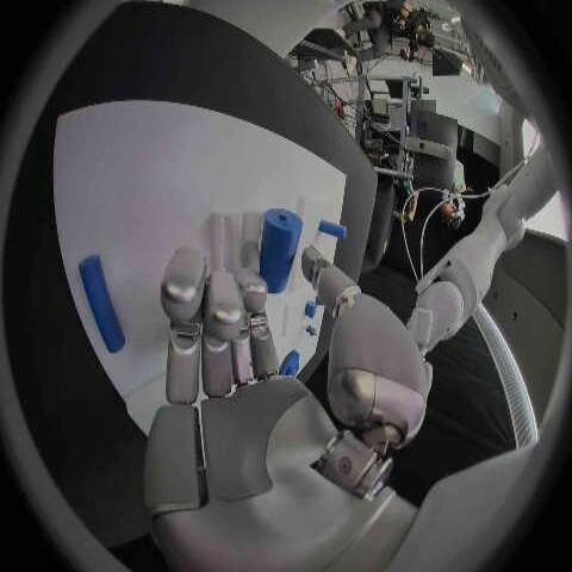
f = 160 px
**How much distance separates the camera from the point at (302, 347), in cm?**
34.5 cm

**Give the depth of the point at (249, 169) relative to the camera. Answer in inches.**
4.8 in

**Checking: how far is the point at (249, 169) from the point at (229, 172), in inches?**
0.8 in

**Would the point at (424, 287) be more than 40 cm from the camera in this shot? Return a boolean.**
False

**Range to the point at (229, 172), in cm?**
11.0 cm

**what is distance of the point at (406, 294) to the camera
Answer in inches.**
82.7 in

